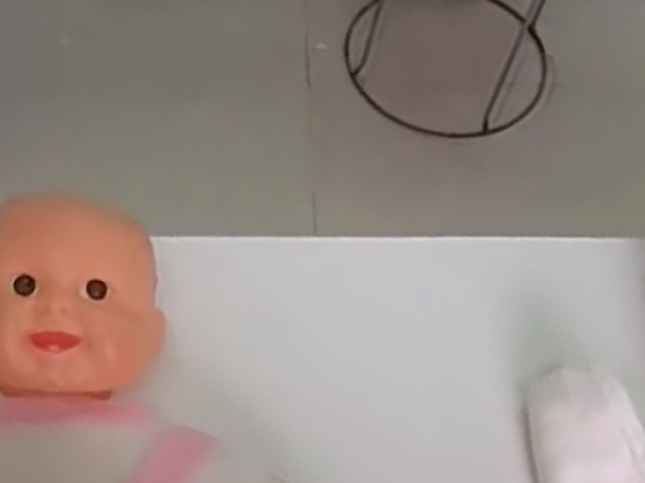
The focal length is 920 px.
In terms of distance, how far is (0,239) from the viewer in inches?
18.21

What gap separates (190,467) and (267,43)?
1.326m

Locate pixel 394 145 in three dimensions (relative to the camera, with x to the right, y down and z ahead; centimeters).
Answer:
(11.8, -16.7, 167.9)

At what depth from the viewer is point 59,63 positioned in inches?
66.75

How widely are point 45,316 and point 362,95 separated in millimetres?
1245

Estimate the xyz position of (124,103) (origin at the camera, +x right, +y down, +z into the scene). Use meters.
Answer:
(-0.369, -0.253, 1.672)

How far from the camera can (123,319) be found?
0.470 metres

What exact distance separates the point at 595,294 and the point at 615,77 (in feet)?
4.333

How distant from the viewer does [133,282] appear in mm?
484

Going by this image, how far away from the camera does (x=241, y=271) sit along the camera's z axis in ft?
1.842

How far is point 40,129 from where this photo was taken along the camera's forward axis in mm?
1663

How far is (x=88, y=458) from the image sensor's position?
438 mm

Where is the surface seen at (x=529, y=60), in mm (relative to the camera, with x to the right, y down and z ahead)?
(339, -303, 1649)

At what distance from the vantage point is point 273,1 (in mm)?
1727

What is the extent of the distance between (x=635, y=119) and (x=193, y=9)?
0.851 m

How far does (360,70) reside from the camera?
1640mm
